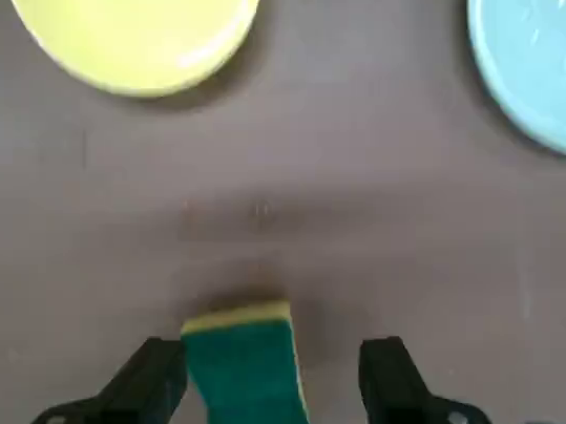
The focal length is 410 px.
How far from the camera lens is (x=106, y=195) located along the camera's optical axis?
10.17 inches

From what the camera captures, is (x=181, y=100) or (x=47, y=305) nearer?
(x=181, y=100)

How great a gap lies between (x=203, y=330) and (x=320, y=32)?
192mm

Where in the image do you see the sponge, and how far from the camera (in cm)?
[248, 377], 25.0 cm

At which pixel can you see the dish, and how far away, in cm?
(135, 20), 23.1 cm

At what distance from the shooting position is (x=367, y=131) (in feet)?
0.818

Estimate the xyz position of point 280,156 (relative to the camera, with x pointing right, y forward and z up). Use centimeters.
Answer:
(-0.1, 25.3, 3.4)

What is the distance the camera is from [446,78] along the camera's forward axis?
0.798ft

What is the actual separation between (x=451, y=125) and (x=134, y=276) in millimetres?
223

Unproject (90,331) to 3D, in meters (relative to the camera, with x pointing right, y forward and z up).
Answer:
(-0.129, 0.276, -0.080)

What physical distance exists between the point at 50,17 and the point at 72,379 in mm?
227

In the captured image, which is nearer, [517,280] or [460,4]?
[460,4]

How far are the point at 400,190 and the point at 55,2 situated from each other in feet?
0.713

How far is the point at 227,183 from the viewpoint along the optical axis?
25.6cm

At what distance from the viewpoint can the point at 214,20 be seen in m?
0.228

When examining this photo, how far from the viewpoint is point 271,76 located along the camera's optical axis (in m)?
0.244

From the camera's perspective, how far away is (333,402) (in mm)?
285

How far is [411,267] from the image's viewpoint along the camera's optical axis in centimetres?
26.5

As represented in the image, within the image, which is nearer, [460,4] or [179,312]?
[460,4]
